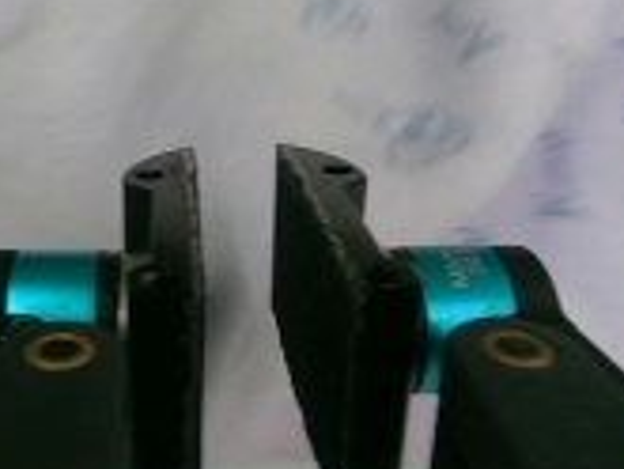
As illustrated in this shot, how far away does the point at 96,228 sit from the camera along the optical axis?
0.208 m

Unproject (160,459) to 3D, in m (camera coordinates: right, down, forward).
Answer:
(-0.016, 0.023, 0.085)

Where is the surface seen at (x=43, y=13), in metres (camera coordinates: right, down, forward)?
(-0.085, -0.070, 0.247)

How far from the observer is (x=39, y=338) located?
0.223 feet

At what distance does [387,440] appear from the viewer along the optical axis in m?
0.086

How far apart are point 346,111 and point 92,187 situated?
7.4 centimetres

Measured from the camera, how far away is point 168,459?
0.278 feet

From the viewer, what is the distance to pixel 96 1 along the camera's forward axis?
0.827 feet

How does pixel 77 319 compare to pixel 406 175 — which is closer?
pixel 77 319

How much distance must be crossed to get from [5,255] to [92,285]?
11 mm

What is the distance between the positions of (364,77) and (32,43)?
0.332ft

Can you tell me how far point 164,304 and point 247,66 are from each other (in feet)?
0.566

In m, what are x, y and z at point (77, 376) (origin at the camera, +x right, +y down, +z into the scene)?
(-0.019, 0.011, 0.064)

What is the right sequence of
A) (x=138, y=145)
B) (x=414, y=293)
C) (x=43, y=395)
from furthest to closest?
(x=138, y=145) > (x=414, y=293) > (x=43, y=395)

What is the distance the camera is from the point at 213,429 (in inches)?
7.29

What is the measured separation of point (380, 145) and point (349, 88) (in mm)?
22

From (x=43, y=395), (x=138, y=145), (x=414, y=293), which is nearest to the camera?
(x=43, y=395)

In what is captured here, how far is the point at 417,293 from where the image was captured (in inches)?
3.23

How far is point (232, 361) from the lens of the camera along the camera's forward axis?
19.4cm

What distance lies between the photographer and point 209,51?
0.804ft

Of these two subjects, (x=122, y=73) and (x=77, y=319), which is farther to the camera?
(x=122, y=73)

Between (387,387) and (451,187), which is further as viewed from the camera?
(451,187)
